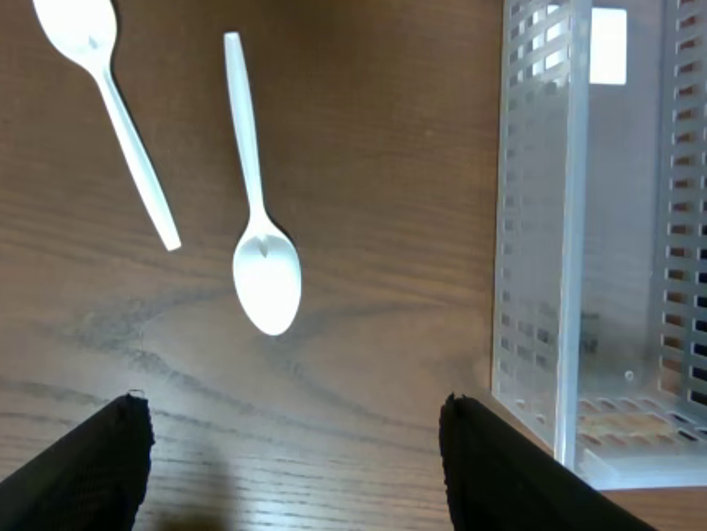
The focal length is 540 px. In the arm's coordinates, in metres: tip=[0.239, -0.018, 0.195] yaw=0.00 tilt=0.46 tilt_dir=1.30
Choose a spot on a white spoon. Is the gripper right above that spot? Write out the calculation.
White spoon: pixel (265, 265)
Where the gripper would land: (239, 290)
Offset right in the picture ≈ 0.014 m
Offset up in the picture ≈ 0.014 m
Picture right, in the arm's axes = (cos(yaw), sin(yaw)) = (cos(0.00), sin(0.00)) = (1.000, 0.000)
Picture up, in the arm's axes = (-sin(yaw), cos(yaw)) = (0.000, 1.000)
Move = offset right × picture right + offset up × picture up = 0.014 × (1.000, 0.000) + 0.014 × (0.000, 1.000) = (0.014, 0.014) m
New position = tip + move = (0.239, -0.018) + (0.014, 0.014) = (0.253, -0.004) m
Distance to move = √(0.014² + 0.014²) = 0.01980 m
Lined up (within 0.02 m)? 0.01980 < 0.02, so yes
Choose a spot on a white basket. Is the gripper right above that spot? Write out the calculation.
White basket: pixel (653, 275)
Where the gripper would land: (239, 290)
Offset right in the picture ≈ 0.252 m
Offset up in the picture ≈ 0.009 m
Picture right, in the arm's axes = (cos(yaw), sin(yaw)) = (cos(0.00), sin(0.00)) = (1.000, 0.000)
Picture up, in the arm's axes = (-sin(yaw), cos(yaw)) = (0.000, 1.000)
Move = offset right × picture right + offset up × picture up = 0.252 × (1.000, 0.000) + 0.009 × (0.000, 1.000) = (0.252, 0.009) m
New position = tip + move = (0.239, -0.018) + (0.252, 0.009) = (0.491, -0.009) m
Distance to move = √(0.252² + 0.009²) = 0.252 m
Lined up (within 0.02 m)? 0.252 ≥ 0.02, so no
